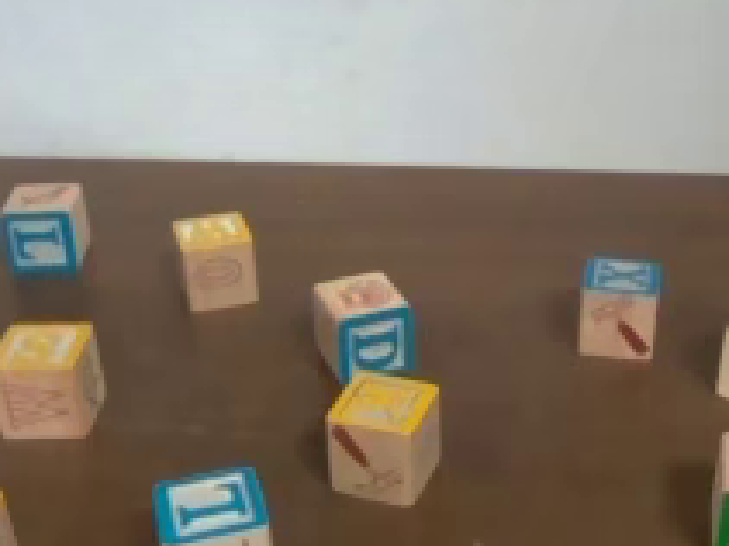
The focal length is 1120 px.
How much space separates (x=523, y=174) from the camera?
626 mm

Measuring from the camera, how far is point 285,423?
1.397 ft

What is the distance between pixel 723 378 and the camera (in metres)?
0.42

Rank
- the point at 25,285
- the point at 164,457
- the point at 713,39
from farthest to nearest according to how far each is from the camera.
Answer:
the point at 713,39 → the point at 25,285 → the point at 164,457

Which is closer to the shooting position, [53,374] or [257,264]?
[53,374]

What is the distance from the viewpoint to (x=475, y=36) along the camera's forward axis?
599 millimetres

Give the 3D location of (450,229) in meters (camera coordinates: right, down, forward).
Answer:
(0.045, -0.021, 0.566)

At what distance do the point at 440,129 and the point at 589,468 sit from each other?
28.0 centimetres

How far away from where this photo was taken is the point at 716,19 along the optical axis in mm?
577

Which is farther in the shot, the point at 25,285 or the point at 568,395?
the point at 25,285

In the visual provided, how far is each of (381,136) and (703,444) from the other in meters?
0.29

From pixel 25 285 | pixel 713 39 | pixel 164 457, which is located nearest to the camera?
pixel 164 457

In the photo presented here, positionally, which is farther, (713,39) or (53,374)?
(713,39)

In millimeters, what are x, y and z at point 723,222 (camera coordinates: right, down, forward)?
(187, -26, 565)

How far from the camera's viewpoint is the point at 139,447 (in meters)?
0.42

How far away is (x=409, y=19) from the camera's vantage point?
0.60m

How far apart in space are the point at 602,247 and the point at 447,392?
0.485ft

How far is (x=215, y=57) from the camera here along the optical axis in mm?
623

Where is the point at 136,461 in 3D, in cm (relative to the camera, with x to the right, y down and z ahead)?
(-7.9, 6.7, 40.9)

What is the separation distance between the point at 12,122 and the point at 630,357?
1.264 ft

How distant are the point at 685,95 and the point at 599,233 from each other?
0.10 metres

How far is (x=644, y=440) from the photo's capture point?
0.41 m
